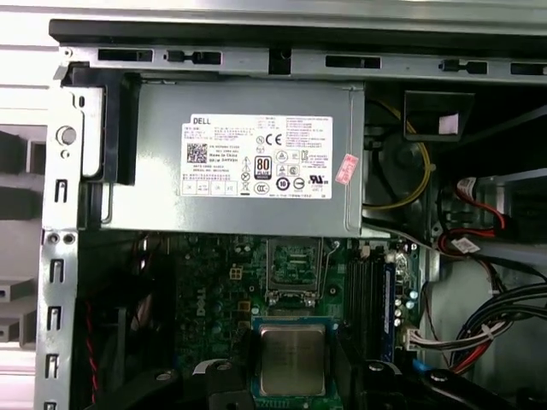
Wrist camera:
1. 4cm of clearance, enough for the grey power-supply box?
no
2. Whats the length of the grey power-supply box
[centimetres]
11.6cm
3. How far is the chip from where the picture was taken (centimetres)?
15.2cm
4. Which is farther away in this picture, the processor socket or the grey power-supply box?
the processor socket
